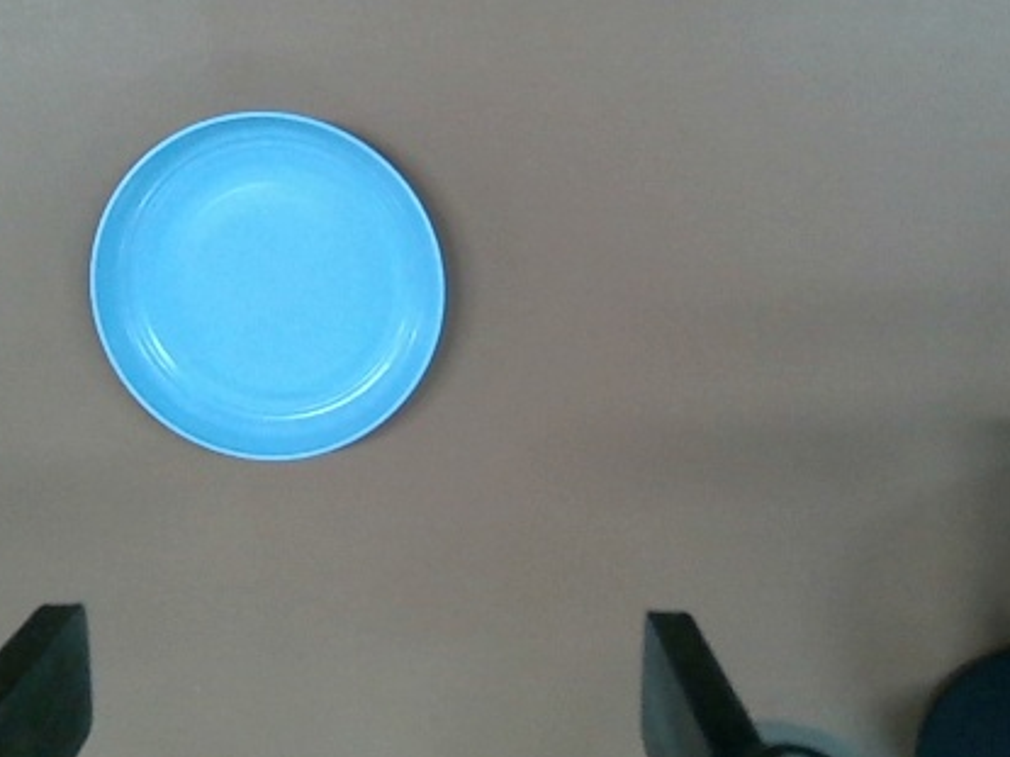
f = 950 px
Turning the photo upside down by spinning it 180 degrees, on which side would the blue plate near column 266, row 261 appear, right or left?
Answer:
right
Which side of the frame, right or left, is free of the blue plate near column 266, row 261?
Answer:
right
